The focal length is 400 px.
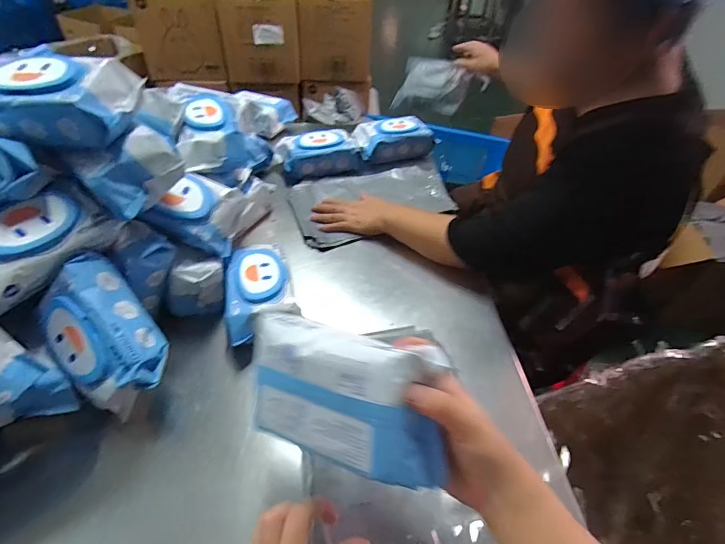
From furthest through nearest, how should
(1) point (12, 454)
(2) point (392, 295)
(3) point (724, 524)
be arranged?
(3) point (724, 524) → (2) point (392, 295) → (1) point (12, 454)

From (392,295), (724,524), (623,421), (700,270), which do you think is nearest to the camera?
(392,295)

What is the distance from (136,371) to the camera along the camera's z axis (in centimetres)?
46.1

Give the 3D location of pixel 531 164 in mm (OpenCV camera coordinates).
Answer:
(302, -193, 719)

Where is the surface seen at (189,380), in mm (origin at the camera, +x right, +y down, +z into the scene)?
(-246, 154, 571)

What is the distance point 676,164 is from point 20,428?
0.966 metres

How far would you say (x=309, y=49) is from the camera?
180.4 cm

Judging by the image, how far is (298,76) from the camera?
6.223ft

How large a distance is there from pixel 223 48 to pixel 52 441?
1.747 meters

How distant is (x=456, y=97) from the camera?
1.061m

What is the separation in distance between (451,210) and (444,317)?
0.926 ft

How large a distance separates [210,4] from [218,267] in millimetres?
1558

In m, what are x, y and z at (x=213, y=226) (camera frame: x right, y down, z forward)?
(-0.218, -0.067, 0.589)

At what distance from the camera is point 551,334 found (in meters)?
0.780

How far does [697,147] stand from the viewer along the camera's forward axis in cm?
58.9

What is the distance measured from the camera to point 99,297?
0.482 meters

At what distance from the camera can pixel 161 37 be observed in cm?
170.8

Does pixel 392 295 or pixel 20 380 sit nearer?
pixel 20 380

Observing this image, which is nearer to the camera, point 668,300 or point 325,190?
point 325,190

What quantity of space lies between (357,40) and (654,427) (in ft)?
5.749

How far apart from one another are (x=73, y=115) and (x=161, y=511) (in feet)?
1.500

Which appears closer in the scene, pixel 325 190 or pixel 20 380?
pixel 20 380

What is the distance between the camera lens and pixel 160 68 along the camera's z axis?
178.5 centimetres
